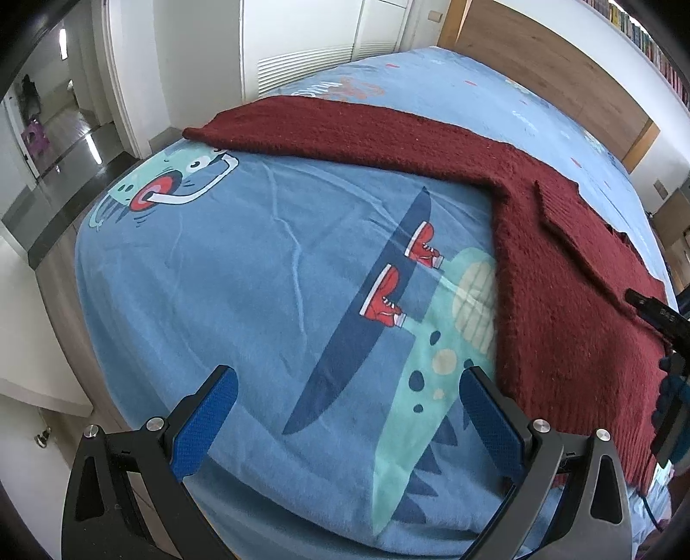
[INFO] shallower of the spot at (x=413, y=166) and the spot at (x=161, y=250): The spot at (x=161, y=250).
[INFO] closest to lens, the spot at (x=177, y=119) or the spot at (x=471, y=462): The spot at (x=471, y=462).
[INFO] true distance the spot at (x=161, y=250) to the spot at (x=413, y=166): 26.8 cm.
[INFO] the spot at (x=471, y=462) to the spot at (x=296, y=228) straight line: 23.1 cm.
[INFO] measured depth of the spot at (x=296, y=228): 21.9 cm.
[INFO] depth reading for the spot at (x=516, y=247): 21.6 cm.
[INFO] the spot at (x=395, y=198) distance from lens: 24.7 cm.
